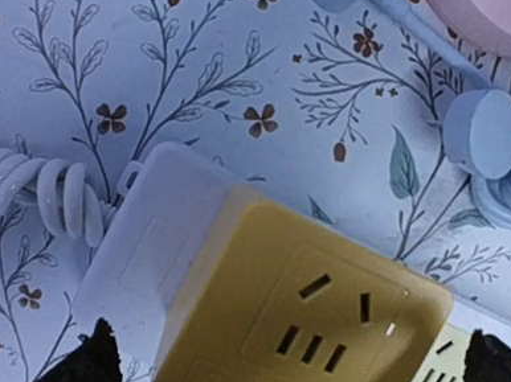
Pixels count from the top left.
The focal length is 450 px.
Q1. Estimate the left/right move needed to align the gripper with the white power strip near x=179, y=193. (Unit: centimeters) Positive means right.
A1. -3.9

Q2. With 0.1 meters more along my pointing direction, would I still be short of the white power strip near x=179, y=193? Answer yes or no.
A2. No

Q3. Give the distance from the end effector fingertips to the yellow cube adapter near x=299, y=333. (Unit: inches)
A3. 0.3

